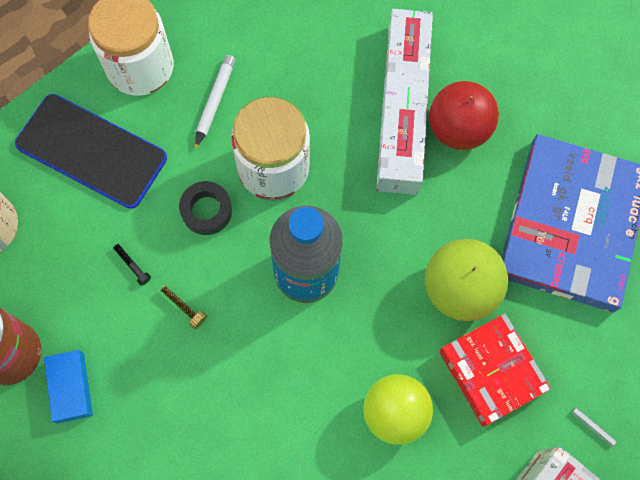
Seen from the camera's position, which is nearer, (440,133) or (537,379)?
(537,379)

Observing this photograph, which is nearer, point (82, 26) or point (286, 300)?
point (286, 300)

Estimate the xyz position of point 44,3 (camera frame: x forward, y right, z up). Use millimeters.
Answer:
(1844, -604, 518)

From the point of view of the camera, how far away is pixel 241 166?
2.777ft

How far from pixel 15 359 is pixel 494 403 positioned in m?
0.461

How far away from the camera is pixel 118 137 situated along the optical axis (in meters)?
0.920

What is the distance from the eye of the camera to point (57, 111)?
3.045ft

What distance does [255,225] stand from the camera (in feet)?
2.959

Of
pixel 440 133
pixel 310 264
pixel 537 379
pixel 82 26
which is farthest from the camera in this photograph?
pixel 82 26

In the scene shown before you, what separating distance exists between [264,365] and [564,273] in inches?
12.68

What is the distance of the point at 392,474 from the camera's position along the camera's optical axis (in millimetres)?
829

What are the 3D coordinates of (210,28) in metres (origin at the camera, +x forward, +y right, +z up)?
(0.971, -0.126, 0.244)

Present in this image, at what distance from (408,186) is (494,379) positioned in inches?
8.60

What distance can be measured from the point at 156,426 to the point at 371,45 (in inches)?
19.03

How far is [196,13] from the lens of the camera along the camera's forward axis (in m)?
0.976

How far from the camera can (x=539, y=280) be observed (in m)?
0.863

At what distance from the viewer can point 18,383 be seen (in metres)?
0.849
